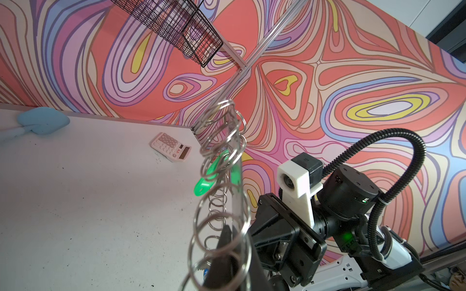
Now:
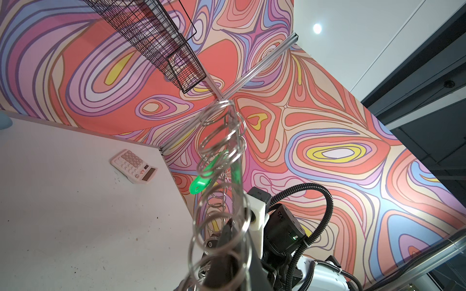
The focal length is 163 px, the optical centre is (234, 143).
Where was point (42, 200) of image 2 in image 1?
[103, 181]
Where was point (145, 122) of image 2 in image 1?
[174, 105]
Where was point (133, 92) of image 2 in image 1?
[158, 77]
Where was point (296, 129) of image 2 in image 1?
[333, 87]
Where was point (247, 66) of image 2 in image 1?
[270, 23]
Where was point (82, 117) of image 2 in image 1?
[120, 108]
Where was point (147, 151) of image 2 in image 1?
[180, 132]
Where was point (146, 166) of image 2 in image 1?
[181, 146]
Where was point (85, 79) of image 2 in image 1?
[115, 71]
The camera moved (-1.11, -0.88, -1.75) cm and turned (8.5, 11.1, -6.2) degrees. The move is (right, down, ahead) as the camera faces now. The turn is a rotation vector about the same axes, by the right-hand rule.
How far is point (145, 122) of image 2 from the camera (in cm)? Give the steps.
Same point in image 1: (174, 105)
Lens distortion: small
Without the rotation = (174, 105) rotated by (-8.5, -11.1, 6.2) degrees = (141, 119)
Parallax in x = 141 − 145 = -4 px, too small to triangulate
Depth by eye ≈ 75.6 cm
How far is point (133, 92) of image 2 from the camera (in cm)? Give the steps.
Same point in image 1: (158, 77)
Lens distortion: small
Without the rotation = (158, 77) rotated by (-8.5, -11.1, 6.2) degrees = (128, 88)
Parallax in x = 128 − 133 = -5 px, too small to triangulate
Depth by eye ≈ 61.4 cm
